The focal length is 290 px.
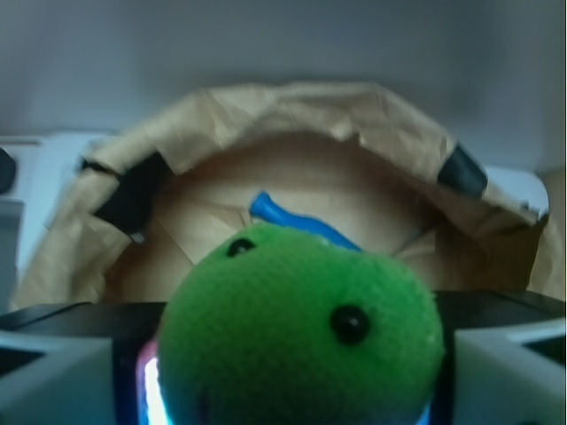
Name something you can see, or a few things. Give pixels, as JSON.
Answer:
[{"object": "green animal", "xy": [301, 328]}, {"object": "crumpled brown paper bag", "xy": [266, 115]}]

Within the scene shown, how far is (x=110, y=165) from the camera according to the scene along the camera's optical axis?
0.412ft

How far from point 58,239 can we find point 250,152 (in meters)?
0.13

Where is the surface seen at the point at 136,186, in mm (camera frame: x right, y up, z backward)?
(-61, 14, -132)

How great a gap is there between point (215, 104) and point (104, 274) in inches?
3.86

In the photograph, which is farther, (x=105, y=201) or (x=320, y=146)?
(x=320, y=146)

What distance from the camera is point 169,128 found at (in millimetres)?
136

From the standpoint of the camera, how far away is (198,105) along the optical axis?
0.14 metres

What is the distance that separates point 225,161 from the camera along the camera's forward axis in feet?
0.69

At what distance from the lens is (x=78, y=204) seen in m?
0.12

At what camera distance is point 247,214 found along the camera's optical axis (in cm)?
21.0

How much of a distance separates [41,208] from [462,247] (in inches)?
12.70

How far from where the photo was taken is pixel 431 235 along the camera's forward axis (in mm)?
210

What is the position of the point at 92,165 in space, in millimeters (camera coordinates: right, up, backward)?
(-78, 23, -126)

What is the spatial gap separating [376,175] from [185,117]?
0.14 meters

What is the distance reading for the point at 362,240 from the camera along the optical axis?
8.26 inches
